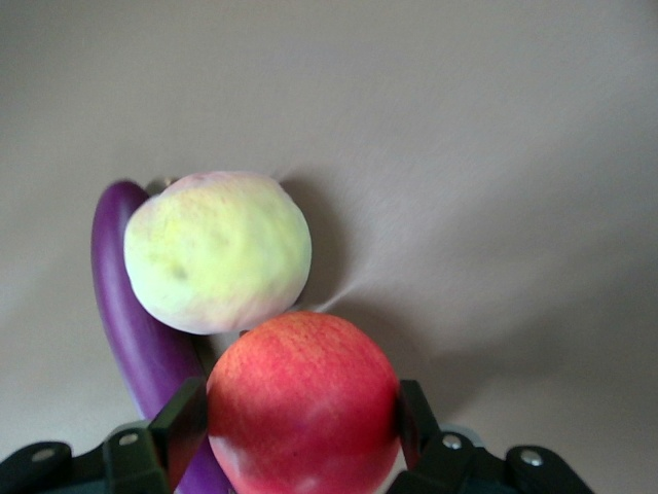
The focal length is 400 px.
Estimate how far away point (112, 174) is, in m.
0.26
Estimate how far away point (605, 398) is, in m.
0.17
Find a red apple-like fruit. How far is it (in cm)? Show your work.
Position in the image: (302, 391)
Opposite edges: (209, 402), (395, 402)
Apparent size = 395 - 209 = 186 px
True size: about 6.6 cm
Distance = focal length * true size / apparent size = 400 * 6.6 / 186 = 14.2 cm
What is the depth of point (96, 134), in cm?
25.8
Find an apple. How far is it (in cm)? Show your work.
Position in the image: (218, 246)
Opposite edges: (126, 261), (311, 242)
Apparent size = sqrt((311 - 126)^2 + (261 - 242)^2) = 186 px
True size: about 7.8 cm
Distance = focal length * true size / apparent size = 400 * 7.8 / 186 = 16.8 cm
